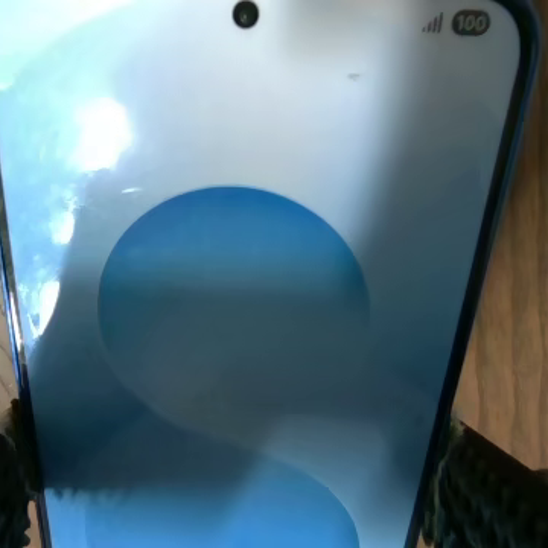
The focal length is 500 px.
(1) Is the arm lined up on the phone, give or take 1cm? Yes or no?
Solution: no
